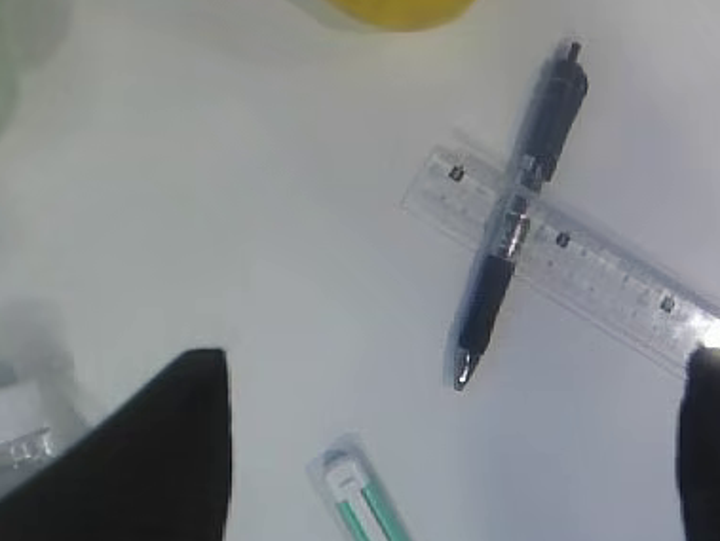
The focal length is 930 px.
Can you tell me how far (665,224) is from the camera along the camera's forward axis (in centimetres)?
37.6

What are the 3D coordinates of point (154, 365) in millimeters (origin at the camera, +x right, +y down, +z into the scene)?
(-76, 35, 365)

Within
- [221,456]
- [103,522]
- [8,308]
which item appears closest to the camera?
[103,522]

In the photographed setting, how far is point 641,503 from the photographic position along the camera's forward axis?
380 mm

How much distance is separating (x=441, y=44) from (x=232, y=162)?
0.095 m

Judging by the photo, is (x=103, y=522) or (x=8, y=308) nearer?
(x=103, y=522)

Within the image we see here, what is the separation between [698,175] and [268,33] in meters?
0.185

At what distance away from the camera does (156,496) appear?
0.316 ft

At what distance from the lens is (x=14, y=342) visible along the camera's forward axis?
14.21 inches

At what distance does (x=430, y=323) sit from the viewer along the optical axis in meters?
0.371

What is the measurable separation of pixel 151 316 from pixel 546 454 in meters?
0.162

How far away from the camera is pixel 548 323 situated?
0.374 m

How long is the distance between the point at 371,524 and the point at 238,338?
0.279 ft

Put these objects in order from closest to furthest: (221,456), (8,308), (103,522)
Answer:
(103,522) < (221,456) < (8,308)

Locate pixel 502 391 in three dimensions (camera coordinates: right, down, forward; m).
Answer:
(0.057, 0.048, 0.374)

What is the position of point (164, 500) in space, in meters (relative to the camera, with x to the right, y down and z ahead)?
(-0.019, 0.023, 0.099)

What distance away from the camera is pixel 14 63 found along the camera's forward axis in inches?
14.08

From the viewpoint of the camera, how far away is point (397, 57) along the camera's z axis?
36.7cm

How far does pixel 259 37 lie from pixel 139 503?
0.964 feet

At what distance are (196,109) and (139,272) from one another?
0.214 ft

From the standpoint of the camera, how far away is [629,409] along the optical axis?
37.8 cm

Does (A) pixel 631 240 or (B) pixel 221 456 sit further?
(A) pixel 631 240
